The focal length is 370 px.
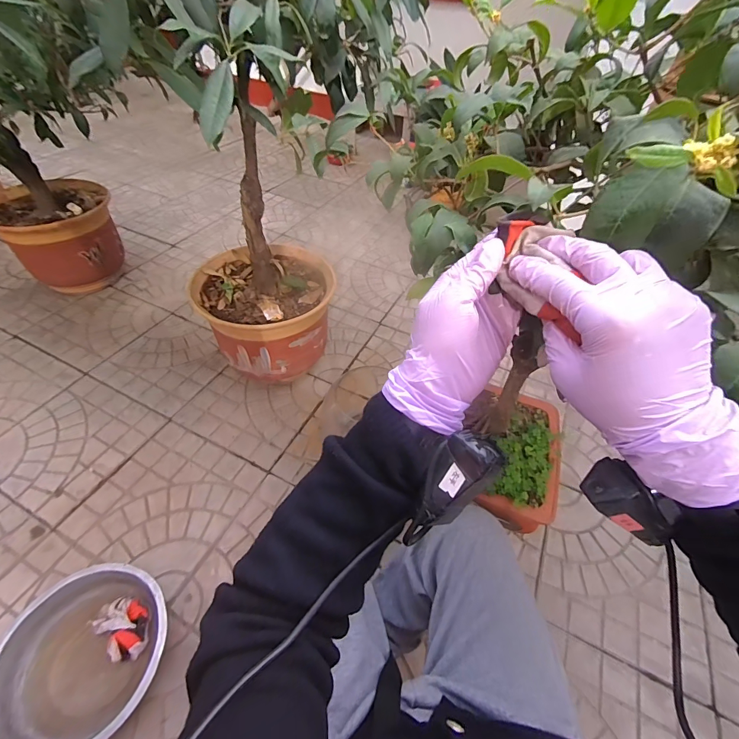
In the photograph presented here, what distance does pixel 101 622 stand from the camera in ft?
3.079

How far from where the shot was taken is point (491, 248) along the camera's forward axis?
258mm

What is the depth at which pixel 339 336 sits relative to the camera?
5.295 ft

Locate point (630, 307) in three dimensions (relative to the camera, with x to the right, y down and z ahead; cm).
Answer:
(14.0, -3.3, 19.8)

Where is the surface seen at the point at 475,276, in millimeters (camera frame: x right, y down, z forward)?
(72, -63, 251)

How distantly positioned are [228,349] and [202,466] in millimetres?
395

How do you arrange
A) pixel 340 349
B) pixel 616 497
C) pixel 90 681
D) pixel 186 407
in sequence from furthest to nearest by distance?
pixel 340 349, pixel 186 407, pixel 90 681, pixel 616 497

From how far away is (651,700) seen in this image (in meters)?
0.869

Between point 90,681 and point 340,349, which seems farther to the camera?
point 340,349

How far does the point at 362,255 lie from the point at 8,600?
1.948 meters

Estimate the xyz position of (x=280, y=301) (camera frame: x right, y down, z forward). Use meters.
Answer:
(-0.295, -0.227, 1.226)

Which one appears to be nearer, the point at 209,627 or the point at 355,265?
the point at 209,627

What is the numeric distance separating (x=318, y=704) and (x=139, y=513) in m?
1.138

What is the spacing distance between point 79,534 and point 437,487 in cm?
132.7

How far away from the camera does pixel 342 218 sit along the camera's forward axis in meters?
2.357

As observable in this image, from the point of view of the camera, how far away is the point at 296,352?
50.26 inches

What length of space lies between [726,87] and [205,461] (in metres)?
1.350

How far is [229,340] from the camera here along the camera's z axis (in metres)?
1.217

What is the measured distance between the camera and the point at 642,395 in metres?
0.203

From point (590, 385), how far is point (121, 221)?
285.5cm

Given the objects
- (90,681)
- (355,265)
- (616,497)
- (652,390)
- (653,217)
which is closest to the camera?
(652,390)

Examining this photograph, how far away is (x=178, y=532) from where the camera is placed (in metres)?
1.088

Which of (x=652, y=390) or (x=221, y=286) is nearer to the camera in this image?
(x=652, y=390)
